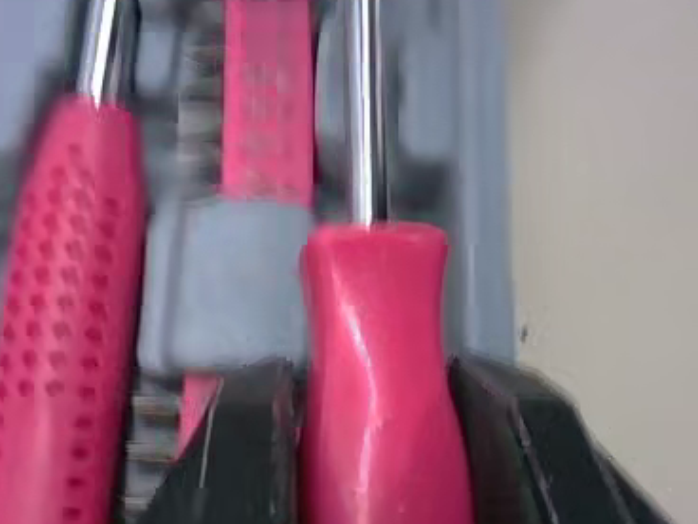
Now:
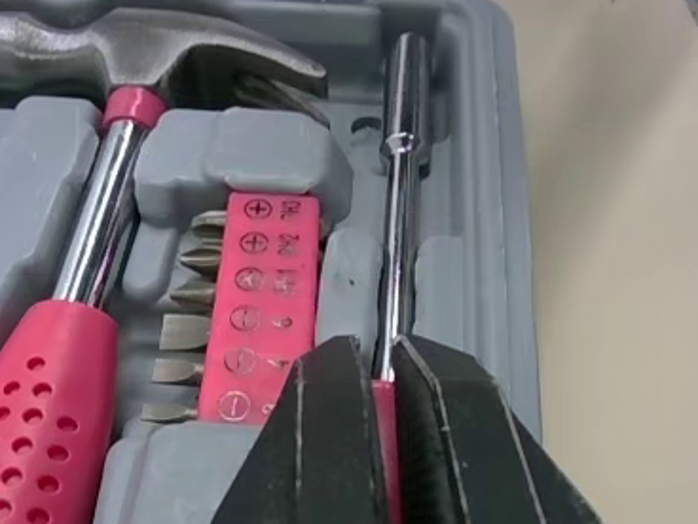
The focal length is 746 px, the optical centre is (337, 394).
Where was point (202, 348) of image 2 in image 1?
[217, 135]
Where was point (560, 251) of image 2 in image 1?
[526, 42]
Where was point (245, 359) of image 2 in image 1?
[257, 145]
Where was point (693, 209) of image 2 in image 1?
[647, 0]
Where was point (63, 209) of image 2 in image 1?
[71, 7]
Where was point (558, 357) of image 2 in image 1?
[522, 141]
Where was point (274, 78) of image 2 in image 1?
out of view
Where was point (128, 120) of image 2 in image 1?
out of view
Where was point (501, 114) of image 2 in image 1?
out of view
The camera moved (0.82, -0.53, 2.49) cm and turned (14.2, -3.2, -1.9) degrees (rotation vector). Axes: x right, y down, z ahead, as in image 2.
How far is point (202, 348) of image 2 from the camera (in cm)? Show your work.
Same point in image 1: (217, 135)
Lens distortion: small
Without the rotation = (217, 135) rotated by (-14.2, 3.2, 1.9) degrees = (270, 328)
Parallax in x = 270 - 202 = 68 px
Pixels from centre = 270 - 337 = -67 px
Depth = (focal length · move right - pixels from centre · move ahead) / parallax = (746 · 0.82 - (-67) · 2.49) / 68 = (611.72 - (-166.83)) / 68 = 778.55 / 68 = 11.4 cm
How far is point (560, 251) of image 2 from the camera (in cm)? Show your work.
Same point in image 1: (526, 42)
Lens distortion: small
Without the rotation = (526, 42) rotated by (-14.2, 3.2, 1.9) degrees = (562, 251)
Parallax in x = 562 - 560 = 2 px, too small to triangulate
Depth by eye ≈ 14.0 cm
